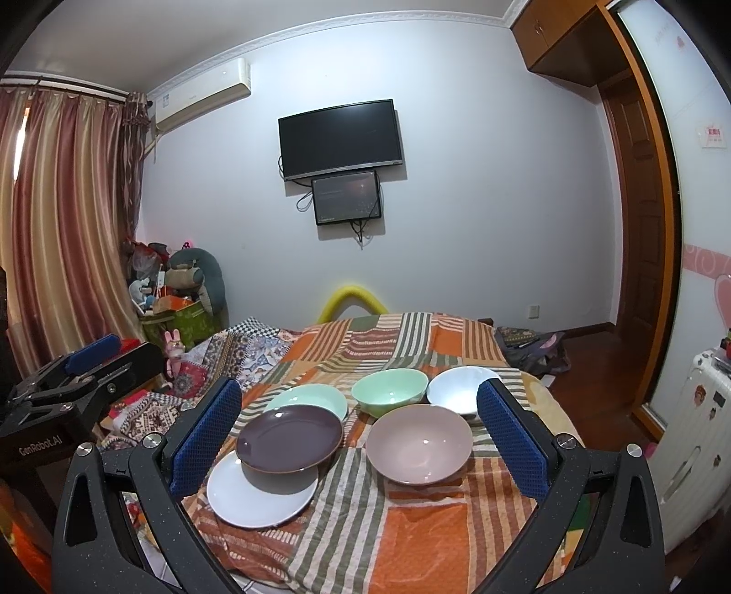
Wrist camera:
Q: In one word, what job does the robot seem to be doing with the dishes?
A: Sorting
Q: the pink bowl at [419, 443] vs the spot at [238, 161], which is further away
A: I think the spot at [238, 161].
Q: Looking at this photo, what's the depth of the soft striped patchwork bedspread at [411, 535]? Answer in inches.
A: Close to 10.5 inches.
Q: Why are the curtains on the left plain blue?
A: They aren't blue; they're striped in reddish and golden tones.
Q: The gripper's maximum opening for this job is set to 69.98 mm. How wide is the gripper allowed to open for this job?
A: 69.98 mm
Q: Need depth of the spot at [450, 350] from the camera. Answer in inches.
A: About 31.1 inches from the camera.
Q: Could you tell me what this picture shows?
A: A robot's two grippers reach over a bed with a striped, patterned cover, where several plates and bowls are laid out in a room with a wall-mounted screen and an air conditioner.
